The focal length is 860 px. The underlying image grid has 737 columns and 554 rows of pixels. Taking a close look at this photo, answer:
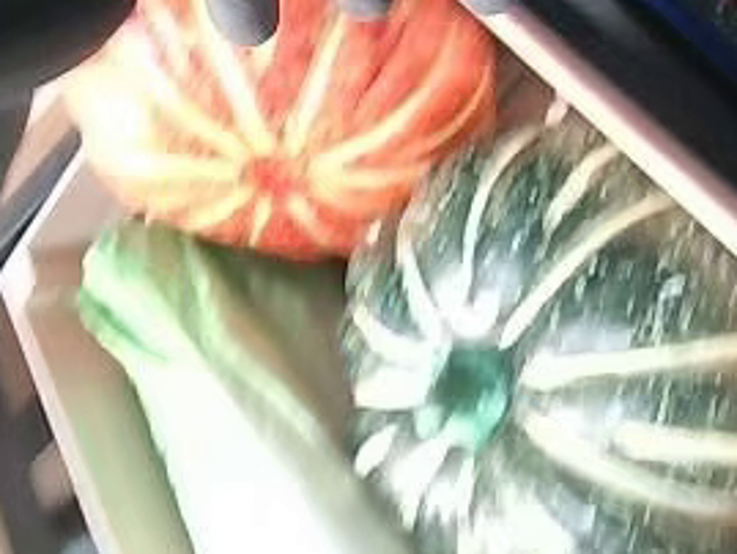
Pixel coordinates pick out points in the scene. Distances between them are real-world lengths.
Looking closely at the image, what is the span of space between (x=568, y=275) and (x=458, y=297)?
0.170 ft

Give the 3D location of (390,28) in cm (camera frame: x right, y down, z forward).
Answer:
(1.0, -11.6, 39.6)

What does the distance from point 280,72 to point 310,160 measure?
0.156 feet

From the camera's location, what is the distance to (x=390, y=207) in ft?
1.421

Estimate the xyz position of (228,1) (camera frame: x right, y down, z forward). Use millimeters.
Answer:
(-27, -53, 165)

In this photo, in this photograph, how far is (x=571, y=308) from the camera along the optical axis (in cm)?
32.9

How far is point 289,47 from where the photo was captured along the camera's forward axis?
390mm

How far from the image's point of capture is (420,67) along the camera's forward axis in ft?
1.319

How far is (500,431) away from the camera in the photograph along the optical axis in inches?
13.92

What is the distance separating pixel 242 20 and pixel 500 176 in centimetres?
21.2

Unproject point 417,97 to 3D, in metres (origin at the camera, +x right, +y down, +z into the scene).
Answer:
(0.023, -0.086, 0.406)

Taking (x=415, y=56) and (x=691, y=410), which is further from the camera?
(x=415, y=56)

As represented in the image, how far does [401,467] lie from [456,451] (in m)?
0.035

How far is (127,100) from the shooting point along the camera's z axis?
435 millimetres

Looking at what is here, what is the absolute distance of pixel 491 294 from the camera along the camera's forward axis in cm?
35.3

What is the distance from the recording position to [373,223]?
436 mm

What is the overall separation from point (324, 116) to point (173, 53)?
0.259 ft

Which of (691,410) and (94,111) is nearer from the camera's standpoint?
(691,410)

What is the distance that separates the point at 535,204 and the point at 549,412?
0.083 metres

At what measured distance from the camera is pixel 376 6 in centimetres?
18.5

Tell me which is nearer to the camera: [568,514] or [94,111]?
[568,514]
